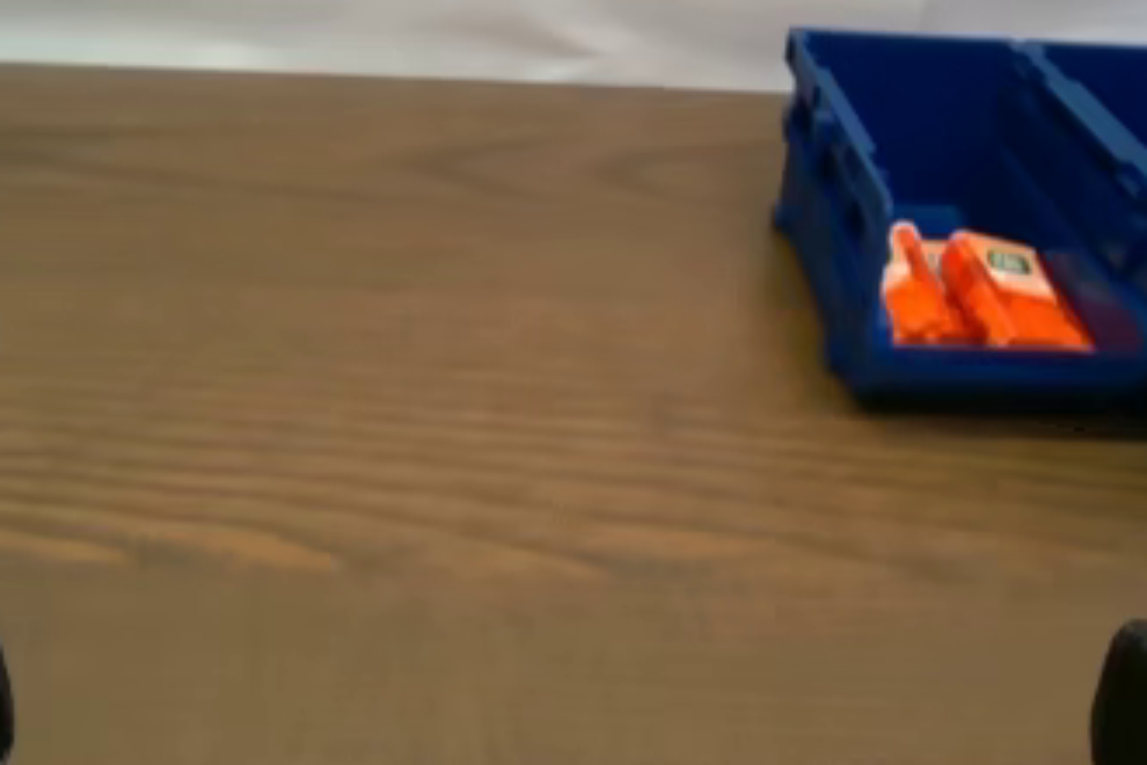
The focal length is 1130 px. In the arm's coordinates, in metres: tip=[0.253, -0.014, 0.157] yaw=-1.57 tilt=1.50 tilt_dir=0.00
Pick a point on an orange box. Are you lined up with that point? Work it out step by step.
Orange box: pixel (1006, 297)
Spot straight below the gripper: below the picture
Offset right in the picture ≈ 0.153 m
Offset up in the picture ≈ 0.271 m
Picture right, in the arm's axes = (cos(yaw), sin(yaw)) = (cos(-1.57), sin(-1.57)) = (0.001, -1.000)
Picture up, in the arm's axes = (-sin(yaw), cos(yaw)) = (1.000, 0.001)
Move = offset right × picture right + offset up × picture up = 0.153 × (0.001, -1.000) + 0.271 × (1.000, 0.001) = (0.271, -0.153) m
Goal = tip + move = (0.253, -0.014) + (0.271, -0.153) = (0.524, -0.167) m
Length of the move = √(0.271² + (-0.153)²) = 0.311 m
Lined up (within 0.02 m)? 0.311 ≥ 0.02, so no
